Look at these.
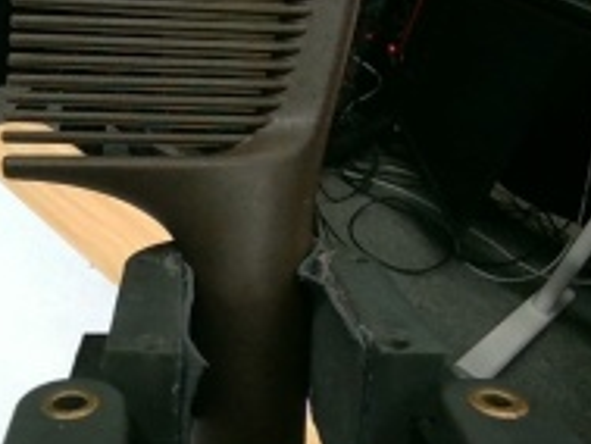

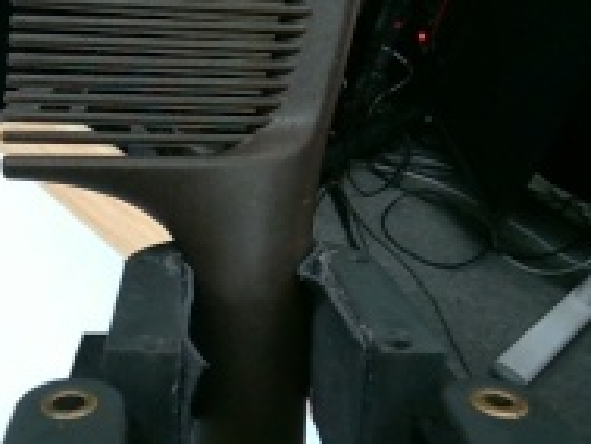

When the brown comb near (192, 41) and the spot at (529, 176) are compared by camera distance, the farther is the spot at (529, 176).
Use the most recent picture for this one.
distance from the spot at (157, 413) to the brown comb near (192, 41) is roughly 2.0 inches
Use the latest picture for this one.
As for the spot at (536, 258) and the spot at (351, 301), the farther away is the spot at (536, 258).
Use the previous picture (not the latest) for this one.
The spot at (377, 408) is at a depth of 3.0 inches.
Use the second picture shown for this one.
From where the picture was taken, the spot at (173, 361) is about 2.9 inches away.
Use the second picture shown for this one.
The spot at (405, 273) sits 61.4 inches from the camera.
